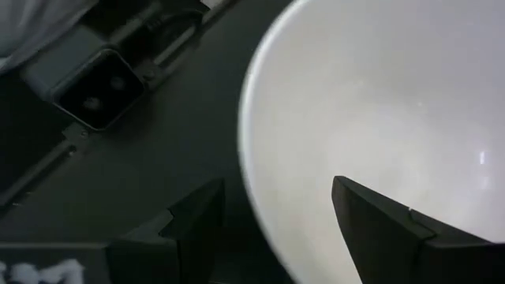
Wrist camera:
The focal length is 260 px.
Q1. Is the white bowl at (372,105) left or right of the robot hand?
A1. right

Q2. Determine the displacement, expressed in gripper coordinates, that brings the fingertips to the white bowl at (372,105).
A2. right 58 mm, then up 25 mm, then forward 50 mm

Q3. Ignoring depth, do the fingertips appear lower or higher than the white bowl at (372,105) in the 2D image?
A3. lower

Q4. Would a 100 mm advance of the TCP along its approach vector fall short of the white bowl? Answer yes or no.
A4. no

